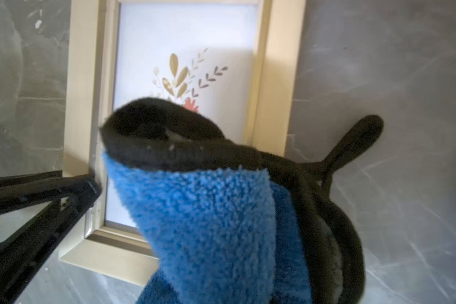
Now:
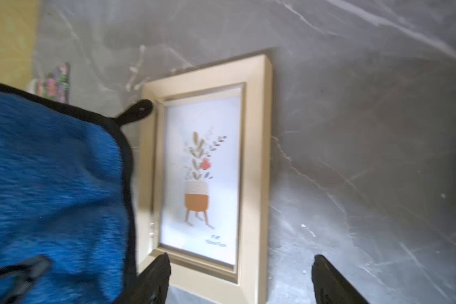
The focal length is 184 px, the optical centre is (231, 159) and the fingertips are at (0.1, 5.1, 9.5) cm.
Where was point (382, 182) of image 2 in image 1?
[402, 173]
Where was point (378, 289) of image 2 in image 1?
[380, 292]
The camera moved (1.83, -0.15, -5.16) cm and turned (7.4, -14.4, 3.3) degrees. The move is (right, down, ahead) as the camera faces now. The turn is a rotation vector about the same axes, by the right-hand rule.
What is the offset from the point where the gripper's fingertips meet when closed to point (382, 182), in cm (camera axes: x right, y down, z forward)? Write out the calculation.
In image 1: (402, 173)
Lens distortion: small
Corrected for the turn = (402, 173) rotated by (-7.4, 14.4, -3.3) degrees = (524, 192)
Shift in x = 524 - 382 = 142 px
Pixels from centre = 524 - 231 = 293 px
Depth = (focal length * move right - pixels from centre * move ahead) / shift = (184 * 1.83 - 293 * (-5.16)) / 142 = (336.72 - (-1511.88)) / 142 = 1848.6 / 142 = 13.0 cm
Right of the camera = (x - centre x) * depth / focal length = (382 - 231) * 13.0 / 184 = 10.7 cm
Down from the camera = (y - centre y) * depth / focal length = (182 - 159) * 13.0 / 184 = 1.6 cm
From the fingertips = (right, down, depth) - fingertips = (10.7, 1.6, 13.0) - (0.1, 5.1, 9.5) = (10.6, -3.5, 3.5) cm
Between the fingers? no
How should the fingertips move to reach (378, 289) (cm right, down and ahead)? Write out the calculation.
In image 1: (380, 292)
Lens distortion: small
Corrected for the turn = (380, 292) rotated by (-7.4, 14.4, -3.3) degrees = (525, 374)
Shift in x = 525 - 378 = 147 px
Pixels from centre = 525 - 231 = 294 px
Depth = (focal length * move right - pixels from centre * move ahead) / shift = (184 * 1.83 - 294 * (-5.16)) / 147 = (336.72 - (-1517.04)) / 147 = 1853.76 / 147 = 12.6 cm
Right of the camera: about 10.0 cm
Down from the camera: about 8.3 cm
From the fingertips = (right, down, depth) - fingertips = (10.0, 8.3, 12.6) - (0.1, 5.1, 9.5) = (9.9, 3.2, 3.1) cm
Between the fingers? no
